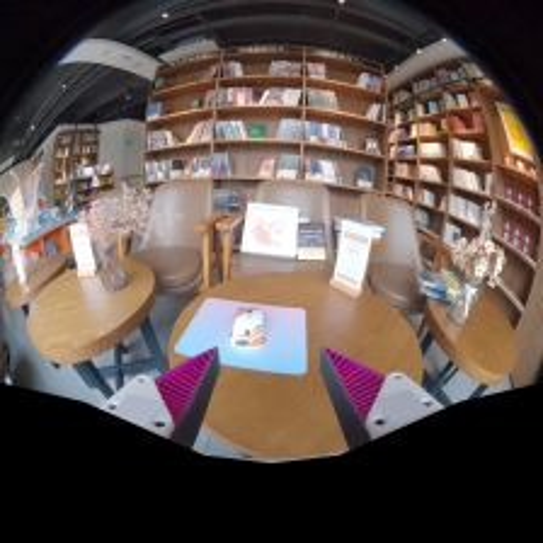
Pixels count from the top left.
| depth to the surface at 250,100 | 150.5 cm |
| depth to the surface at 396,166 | 292.5 cm |
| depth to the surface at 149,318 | 68.6 cm |
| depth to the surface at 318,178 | 184.4 cm |
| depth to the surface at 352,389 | 9.4 cm |
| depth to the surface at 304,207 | 118.8 cm |
